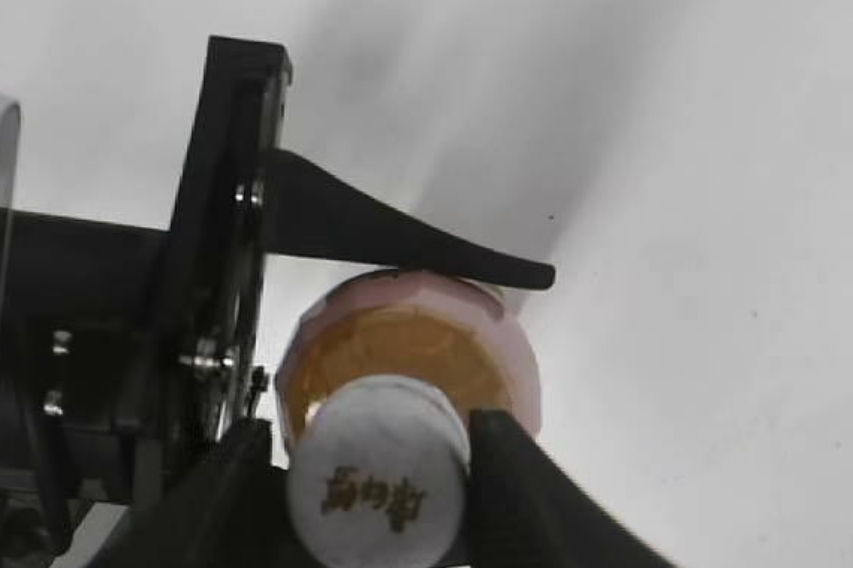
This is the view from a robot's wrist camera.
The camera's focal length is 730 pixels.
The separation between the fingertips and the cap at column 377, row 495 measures 0.4 inches.
